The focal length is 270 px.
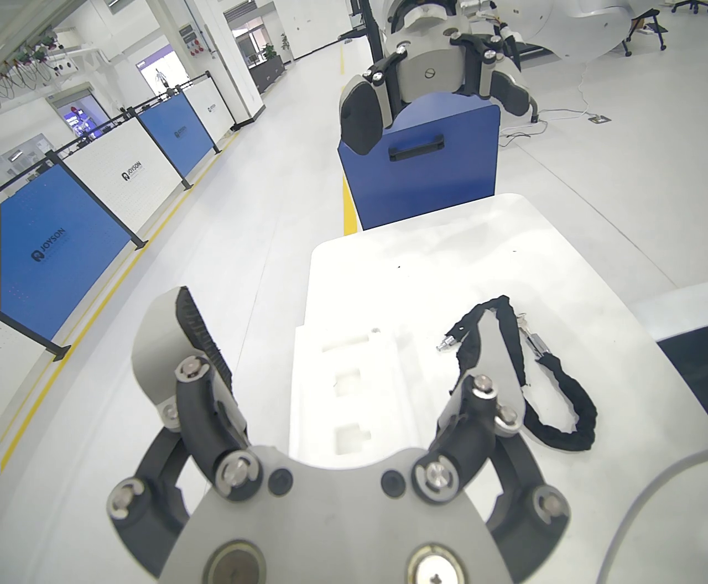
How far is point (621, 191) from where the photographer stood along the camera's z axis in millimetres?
1353

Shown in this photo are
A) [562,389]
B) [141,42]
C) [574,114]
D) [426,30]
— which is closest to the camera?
[426,30]

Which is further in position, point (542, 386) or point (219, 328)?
point (219, 328)

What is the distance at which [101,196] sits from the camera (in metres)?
2.704

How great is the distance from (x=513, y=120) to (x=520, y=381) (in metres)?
2.777

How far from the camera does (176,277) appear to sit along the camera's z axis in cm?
227.5

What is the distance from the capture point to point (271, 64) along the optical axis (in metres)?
5.913

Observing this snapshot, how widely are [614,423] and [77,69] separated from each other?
24.721 feet

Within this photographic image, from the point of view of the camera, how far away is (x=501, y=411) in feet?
0.259

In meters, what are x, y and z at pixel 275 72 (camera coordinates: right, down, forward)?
(-1.505, -5.345, 6.036)

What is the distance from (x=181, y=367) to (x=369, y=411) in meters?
0.379

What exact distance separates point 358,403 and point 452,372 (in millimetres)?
167

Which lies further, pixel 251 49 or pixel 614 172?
pixel 251 49

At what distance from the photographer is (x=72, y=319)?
2.310 m

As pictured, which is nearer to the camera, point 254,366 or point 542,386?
point 542,386

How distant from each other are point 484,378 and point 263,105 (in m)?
7.532

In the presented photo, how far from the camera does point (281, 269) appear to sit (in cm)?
186.4

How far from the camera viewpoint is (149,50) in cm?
446.0

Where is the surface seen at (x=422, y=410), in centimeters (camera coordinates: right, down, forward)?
(13.4, 18.0, 41.8)

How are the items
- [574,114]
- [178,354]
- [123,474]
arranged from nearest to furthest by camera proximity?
1. [178,354]
2. [123,474]
3. [574,114]

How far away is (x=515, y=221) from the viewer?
2.049 ft

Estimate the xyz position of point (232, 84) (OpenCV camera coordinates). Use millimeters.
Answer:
(-2037, -4092, 4875)

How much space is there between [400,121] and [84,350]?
2.733 meters
